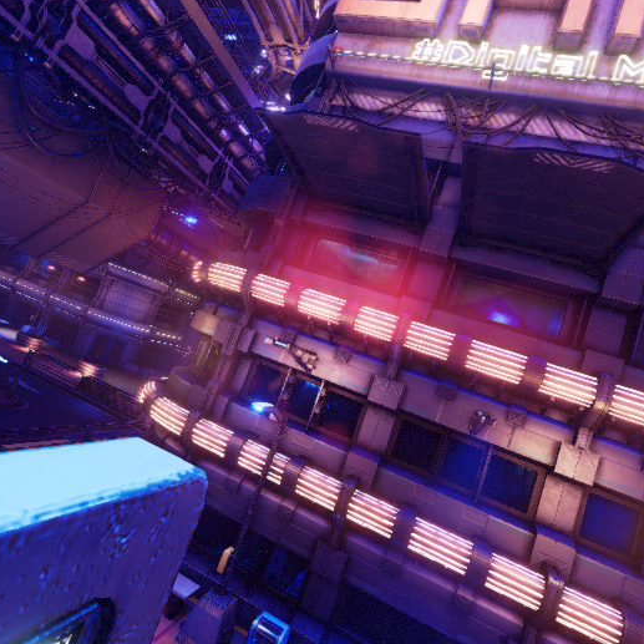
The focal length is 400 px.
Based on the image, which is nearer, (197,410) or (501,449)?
(501,449)

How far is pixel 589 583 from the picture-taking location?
9.18m

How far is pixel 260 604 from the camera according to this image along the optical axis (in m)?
11.5

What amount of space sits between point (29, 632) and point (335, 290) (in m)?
11.8

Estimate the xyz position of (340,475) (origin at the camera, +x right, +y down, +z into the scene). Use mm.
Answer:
(562, 4281, 11399)

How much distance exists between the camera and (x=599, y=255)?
985cm

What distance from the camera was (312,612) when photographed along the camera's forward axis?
37.3 feet

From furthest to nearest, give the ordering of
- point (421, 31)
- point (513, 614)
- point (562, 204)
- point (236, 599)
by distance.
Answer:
point (421, 31)
point (236, 599)
point (513, 614)
point (562, 204)

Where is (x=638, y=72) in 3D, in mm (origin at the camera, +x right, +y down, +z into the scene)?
(8472, -6674, 9843)

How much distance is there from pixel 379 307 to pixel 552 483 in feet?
21.4

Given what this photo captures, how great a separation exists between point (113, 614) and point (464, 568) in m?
10.4

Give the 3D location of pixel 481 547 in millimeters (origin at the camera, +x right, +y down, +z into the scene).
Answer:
(3760, 5261, 9348)

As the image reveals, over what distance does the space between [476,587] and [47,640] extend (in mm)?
11739

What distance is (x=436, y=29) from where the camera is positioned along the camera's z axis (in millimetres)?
11601

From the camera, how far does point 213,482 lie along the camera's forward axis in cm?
1251

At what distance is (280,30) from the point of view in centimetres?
2176

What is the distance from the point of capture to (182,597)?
35.5 ft

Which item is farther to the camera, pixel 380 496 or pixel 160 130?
pixel 160 130

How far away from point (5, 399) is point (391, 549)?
2161 centimetres

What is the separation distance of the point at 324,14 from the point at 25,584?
65.5 ft

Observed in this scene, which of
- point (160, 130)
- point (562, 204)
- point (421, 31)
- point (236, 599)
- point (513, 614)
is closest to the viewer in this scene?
point (562, 204)

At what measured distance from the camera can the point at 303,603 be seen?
37.7 feet

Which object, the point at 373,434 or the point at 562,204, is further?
the point at 373,434
